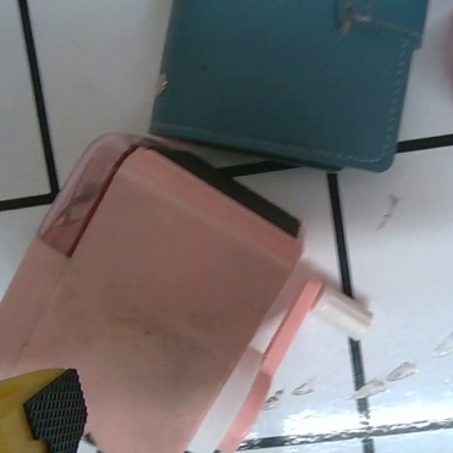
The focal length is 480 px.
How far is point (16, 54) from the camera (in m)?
0.171
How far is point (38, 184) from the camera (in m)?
0.174
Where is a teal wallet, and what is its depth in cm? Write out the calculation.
Location: (292, 38)
Endpoints: (173, 9), (413, 52)
Apparent size = √((413 - 173)² + (52 - 9)²) = 244 px
Physical size ≈ 7.6 cm
Depth = focal length × physical size / apparent size = 480 × 7.6 / 244 = 15.0 cm
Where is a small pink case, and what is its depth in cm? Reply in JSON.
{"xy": [145, 313], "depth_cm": 11.9}
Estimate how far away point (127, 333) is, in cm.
12.0
